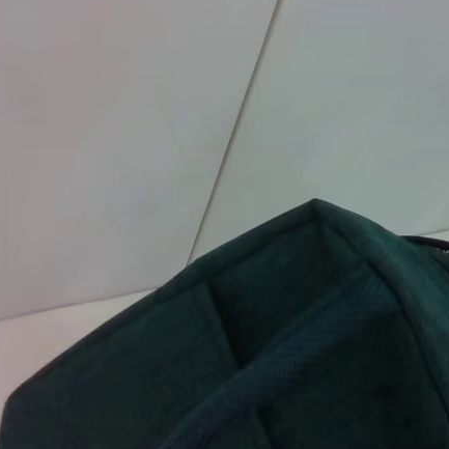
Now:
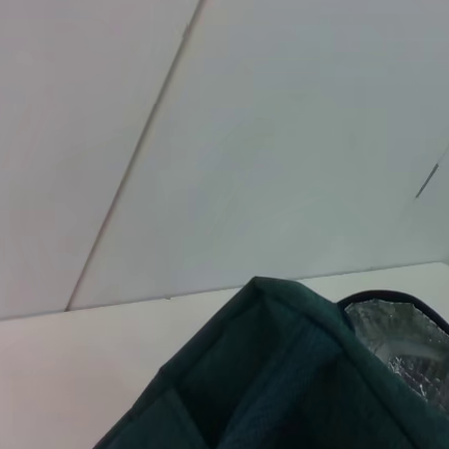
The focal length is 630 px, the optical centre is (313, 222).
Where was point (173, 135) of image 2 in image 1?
[250, 146]
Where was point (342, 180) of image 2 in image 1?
[401, 160]
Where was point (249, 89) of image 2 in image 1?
[309, 102]
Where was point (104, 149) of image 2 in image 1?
[199, 164]
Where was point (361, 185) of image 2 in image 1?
[420, 161]
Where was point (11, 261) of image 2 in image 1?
[139, 250]
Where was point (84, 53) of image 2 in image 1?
[179, 99]
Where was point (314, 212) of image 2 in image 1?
[378, 188]
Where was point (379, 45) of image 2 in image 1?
[421, 46]
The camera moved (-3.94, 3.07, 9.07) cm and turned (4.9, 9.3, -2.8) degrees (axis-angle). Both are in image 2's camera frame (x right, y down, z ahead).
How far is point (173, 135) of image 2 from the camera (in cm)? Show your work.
Match in image 1: (250, 146)
Lens distortion: small
Corrected for the turn = (250, 146) rotated by (-4.9, -9.3, 2.8) degrees = (147, 193)
Parallax in y = 193 - 135 = 58 px
Pixels from centre = 193 - 222 = -29 px
Depth = (focal length × move down - pixels from centre × move ahead) / parallax = (630 × 3.07 - (-29) × 9.07) / 58 = (1934.1 - (-263.03)) / 58 = 2197.13 / 58 = 37.9 cm
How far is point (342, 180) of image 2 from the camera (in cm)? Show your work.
Match in image 1: (401, 160)
Lens distortion: small
Corrected for the turn = (401, 160) rotated by (-4.9, -9.3, 2.8) degrees = (300, 216)
Parallax in x = 300 - 342 = -42 px
Pixels from centre = 300 - 313 = -13 px
Depth = (focal length × move right - pixels from centre × move ahead) / parallax = (630 × (-3.94) - (-13) × 9.07) / (-42) = (-2482.2 - (-117.91)) / (-42) = -2364.29 / (-42) = 56.3 cm
